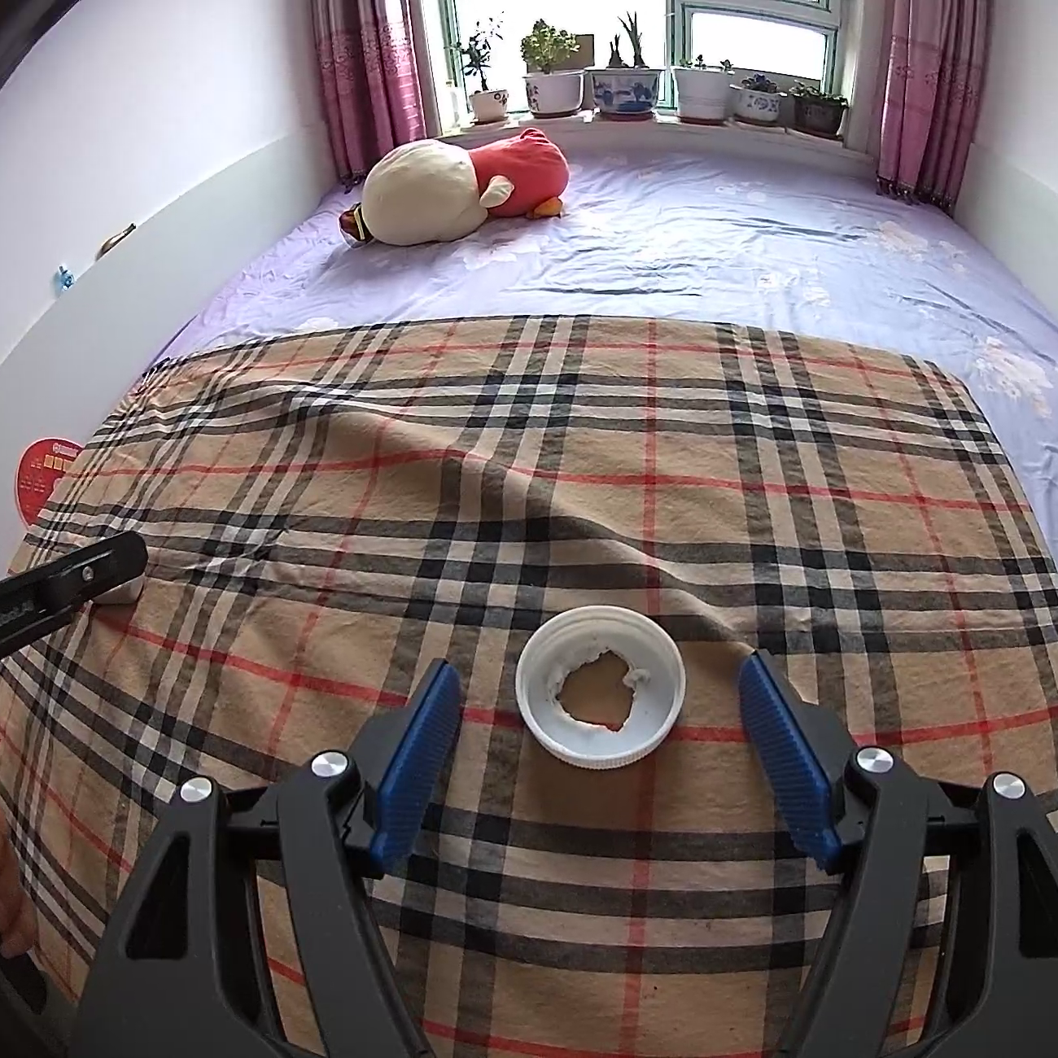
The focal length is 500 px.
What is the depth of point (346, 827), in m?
0.060
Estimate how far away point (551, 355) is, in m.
0.216
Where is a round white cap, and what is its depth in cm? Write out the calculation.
Location: (601, 701)
Edges: (525, 647), (673, 724)
Size in the image = sqrt((673 - 525)**2 + (724 - 647)**2) = 167 px
True size ~ 4.0 cm
Depth = focal length * true size / size in the image = 500 * 4.0 / 167 = 12.0 cm
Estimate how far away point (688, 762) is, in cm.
11.0
